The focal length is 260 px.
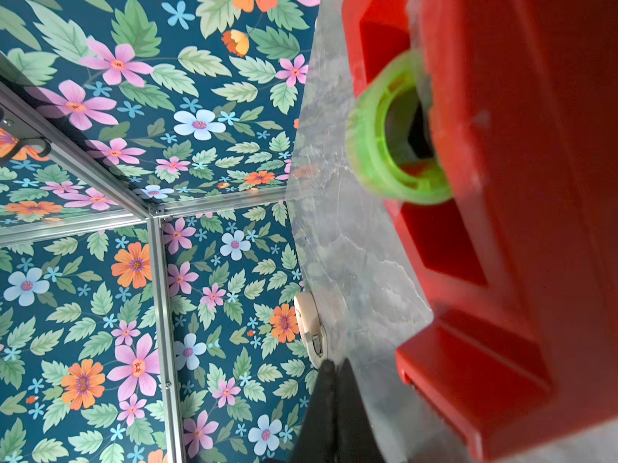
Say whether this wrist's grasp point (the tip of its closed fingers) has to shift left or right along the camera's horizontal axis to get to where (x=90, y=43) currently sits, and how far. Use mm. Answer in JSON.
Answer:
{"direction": "left", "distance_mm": 279}

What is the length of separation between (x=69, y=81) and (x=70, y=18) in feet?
0.33

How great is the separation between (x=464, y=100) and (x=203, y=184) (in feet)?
2.51

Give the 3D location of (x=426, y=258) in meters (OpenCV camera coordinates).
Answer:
(0.048, 0.010, 0.102)

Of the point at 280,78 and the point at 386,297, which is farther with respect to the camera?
the point at 280,78

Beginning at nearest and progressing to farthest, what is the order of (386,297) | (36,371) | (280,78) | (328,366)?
1. (328,366)
2. (386,297)
3. (280,78)
4. (36,371)

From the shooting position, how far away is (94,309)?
2.505 feet

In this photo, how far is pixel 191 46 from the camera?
1.189 ft

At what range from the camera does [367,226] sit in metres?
0.28

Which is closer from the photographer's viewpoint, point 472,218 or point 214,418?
point 472,218

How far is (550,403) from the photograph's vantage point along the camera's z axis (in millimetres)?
68

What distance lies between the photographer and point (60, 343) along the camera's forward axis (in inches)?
28.94

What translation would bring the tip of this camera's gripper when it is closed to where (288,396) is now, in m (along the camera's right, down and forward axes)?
(-0.065, 0.414, 0.703)

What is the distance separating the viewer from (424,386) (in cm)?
8.9

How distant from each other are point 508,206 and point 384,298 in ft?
0.71

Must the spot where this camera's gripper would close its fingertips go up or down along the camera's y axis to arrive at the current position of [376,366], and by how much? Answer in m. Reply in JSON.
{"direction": "down", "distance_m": 0.109}

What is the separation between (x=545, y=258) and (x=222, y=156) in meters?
0.65

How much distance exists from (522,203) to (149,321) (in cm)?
90.9

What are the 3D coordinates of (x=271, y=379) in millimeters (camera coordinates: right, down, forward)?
(-109, 415, 802)

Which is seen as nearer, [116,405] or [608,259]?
[608,259]

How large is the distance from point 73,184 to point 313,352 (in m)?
0.64

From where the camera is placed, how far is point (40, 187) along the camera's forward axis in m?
0.60

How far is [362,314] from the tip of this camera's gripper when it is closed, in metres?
0.25

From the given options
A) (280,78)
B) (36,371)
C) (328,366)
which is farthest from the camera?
(36,371)

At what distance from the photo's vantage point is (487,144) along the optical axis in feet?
0.19

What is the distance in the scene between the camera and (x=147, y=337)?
2.525 ft

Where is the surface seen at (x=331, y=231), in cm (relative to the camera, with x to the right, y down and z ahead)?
(3.7, -0.1, 40.4)
